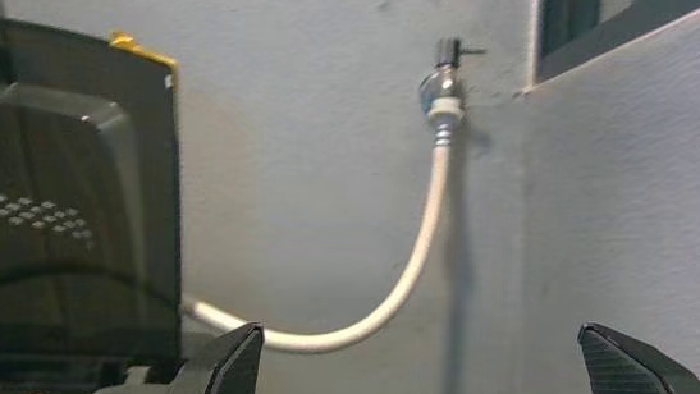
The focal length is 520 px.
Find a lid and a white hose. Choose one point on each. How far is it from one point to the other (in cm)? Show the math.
Lid: at (71, 242), depth: about 43.6 cm
White hose: at (321, 342), depth: about 45.4 cm
Offset in the image plane: about 22.7 cm
Depth offset = 45.4 - 43.6 = 1.8 cm
Total distance = sqrt(offset in the image plane^2 + depth offset^2) = sqrt(22.7^2 + 1.8^2) = 22.8 cm
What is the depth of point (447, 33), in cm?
58.9
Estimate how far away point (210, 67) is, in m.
0.584
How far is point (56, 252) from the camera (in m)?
0.438
